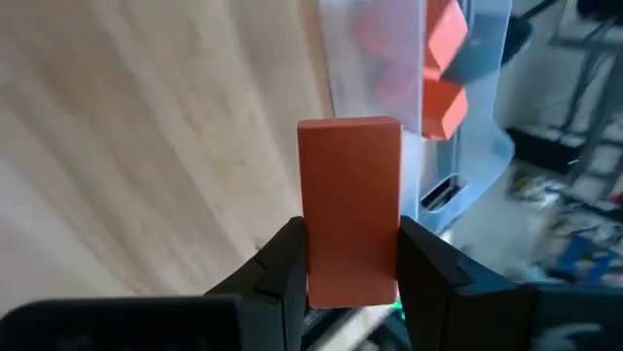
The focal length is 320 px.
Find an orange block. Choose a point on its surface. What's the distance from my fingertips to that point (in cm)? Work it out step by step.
Where the fingertips would meet: pixel (348, 229), depth ≈ 10.9 cm
Orange block: pixel (348, 146), depth ≈ 8.6 cm
Forward = object depth − fingertip depth = 8.6 − 10.9 = -2.3 cm
Right of the fingertips ≈ -0.2 cm
Down from the fingertips ≈ -2.6 cm
Straight-line distance = √(forward² + right² + down²) = √((-2.3)² + (-0.2)² + (-2.6)²) = 3.5 cm
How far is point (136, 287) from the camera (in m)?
0.193
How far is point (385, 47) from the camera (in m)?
0.208
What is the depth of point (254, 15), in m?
0.174
